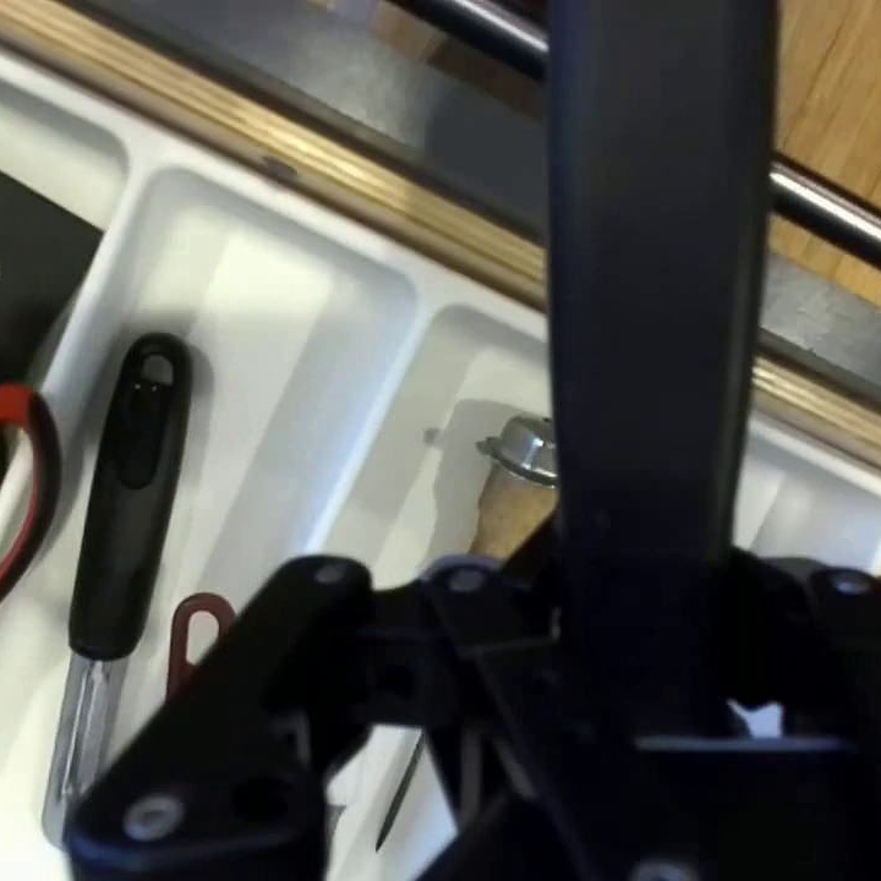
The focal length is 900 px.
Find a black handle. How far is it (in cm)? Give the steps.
Location: (127, 503)
Opposite edges: (99, 660), (164, 334)
Span in the image = sqrt((164 - 99)^2 + (660 - 334)^2) = 332 px
True span: about 11.5 cm
Distance from the camera = focal length * true span / span in the image = 900 * 11.5 / 332 = 31.2 cm
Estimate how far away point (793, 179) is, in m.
0.267
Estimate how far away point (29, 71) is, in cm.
26.8
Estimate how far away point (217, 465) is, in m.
0.326
